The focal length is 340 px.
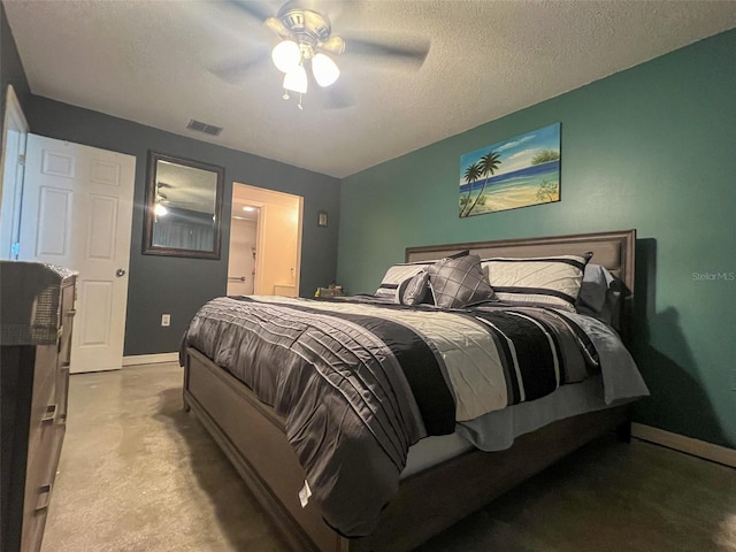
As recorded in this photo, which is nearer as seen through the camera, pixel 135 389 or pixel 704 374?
pixel 704 374

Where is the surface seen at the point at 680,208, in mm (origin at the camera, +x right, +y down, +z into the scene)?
(1871, -403, 2031)

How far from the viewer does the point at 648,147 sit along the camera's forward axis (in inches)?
85.7

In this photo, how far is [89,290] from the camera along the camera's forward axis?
307 cm

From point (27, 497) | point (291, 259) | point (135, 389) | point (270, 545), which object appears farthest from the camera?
point (291, 259)

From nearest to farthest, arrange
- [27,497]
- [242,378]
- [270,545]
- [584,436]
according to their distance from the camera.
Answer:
[27,497]
[270,545]
[242,378]
[584,436]

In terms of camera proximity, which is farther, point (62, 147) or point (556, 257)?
point (62, 147)

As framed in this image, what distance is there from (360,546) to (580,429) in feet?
4.32

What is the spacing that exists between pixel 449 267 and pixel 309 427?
160cm

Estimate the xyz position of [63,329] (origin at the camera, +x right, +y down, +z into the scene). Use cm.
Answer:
(-116, 20, 129)

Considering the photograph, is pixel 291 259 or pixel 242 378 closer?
pixel 242 378

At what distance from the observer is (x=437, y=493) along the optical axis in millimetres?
1020

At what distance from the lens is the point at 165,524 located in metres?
1.19

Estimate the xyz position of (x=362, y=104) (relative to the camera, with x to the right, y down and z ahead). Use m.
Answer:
(-0.04, -1.44, 2.84)

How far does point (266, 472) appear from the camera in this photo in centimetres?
121

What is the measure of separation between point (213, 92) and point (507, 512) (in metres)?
3.36

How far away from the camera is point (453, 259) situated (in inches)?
94.3

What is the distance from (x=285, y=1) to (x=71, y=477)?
99.1 inches

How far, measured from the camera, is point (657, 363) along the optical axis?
2066mm

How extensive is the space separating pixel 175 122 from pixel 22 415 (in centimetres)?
346

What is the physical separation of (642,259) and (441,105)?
187cm

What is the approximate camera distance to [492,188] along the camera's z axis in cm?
301

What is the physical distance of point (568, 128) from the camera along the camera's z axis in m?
2.57
